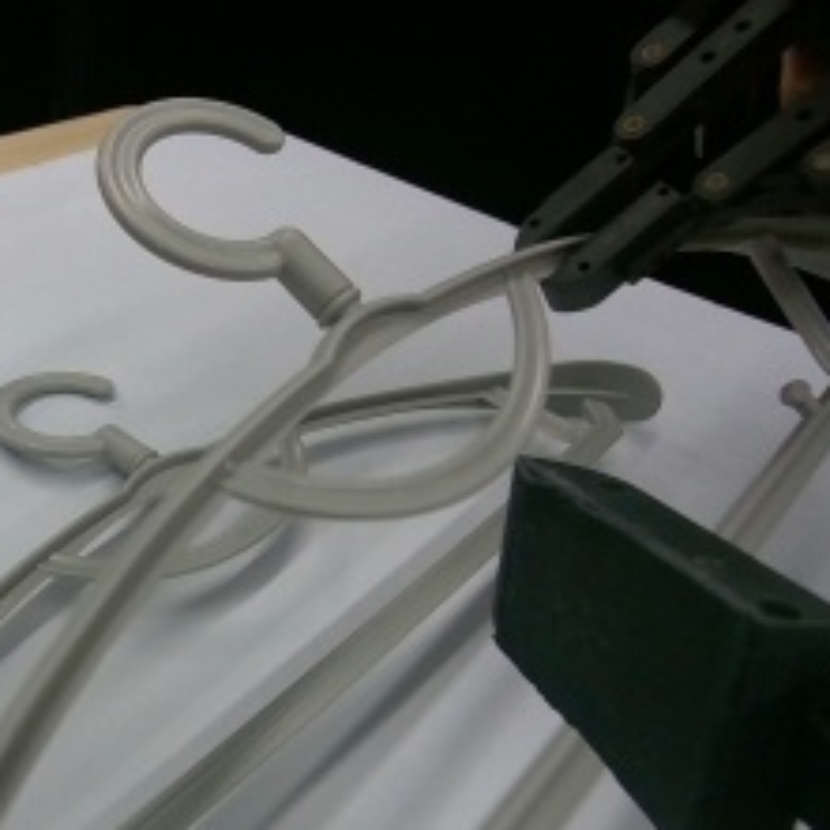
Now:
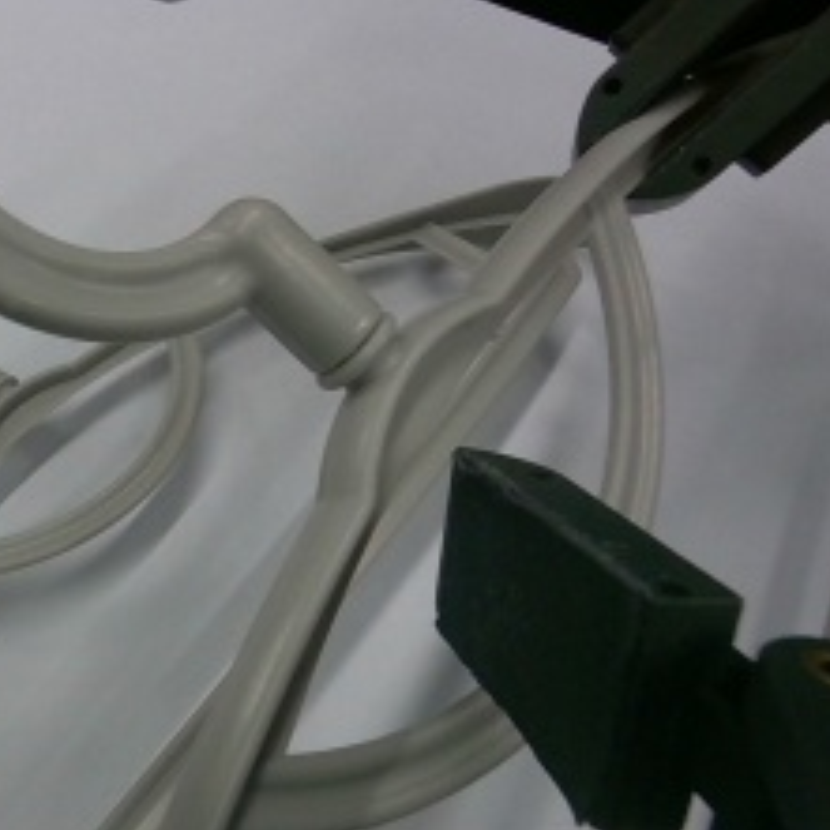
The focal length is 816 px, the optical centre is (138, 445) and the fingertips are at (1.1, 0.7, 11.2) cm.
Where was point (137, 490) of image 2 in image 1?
[247, 538]
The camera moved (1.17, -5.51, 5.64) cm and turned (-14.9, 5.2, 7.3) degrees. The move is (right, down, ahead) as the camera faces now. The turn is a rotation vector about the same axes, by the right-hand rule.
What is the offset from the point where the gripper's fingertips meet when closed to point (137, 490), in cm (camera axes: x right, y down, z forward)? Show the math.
Same point in image 1: (247, 538)
Lens distortion: small
Without the rotation = (247, 538) rotated by (14.9, -5.2, -7.3) degrees = (170, 315)
Disparity in y = 315 - 490 = -175 px
Pixels from centre = 315 - 445 = -130 px
Depth = (focal length * move down - pixels from centre * move ahead) / disparity = (816 * (-5.51) - (-130) * 5.64) / (-175) = (-4496.16 - (-733.2)) / (-175) = -3762.96 / (-175) = 21.5 cm
Right of the camera = (x - centre x) * depth / focal length = (137 - 138) * 21.5 / 816 = 0.0 cm
Down from the camera = (y - centre y) * depth / focal length = (490 - 445) * 21.5 / 816 = 1.2 cm
From the fingertips = (right, down, depth) - fingertips = (0.0, 1.2, 21.5) - (1.1, 0.7, 11.2) = (-1.1, 0.5, 10.3) cm
Between the fingers? no
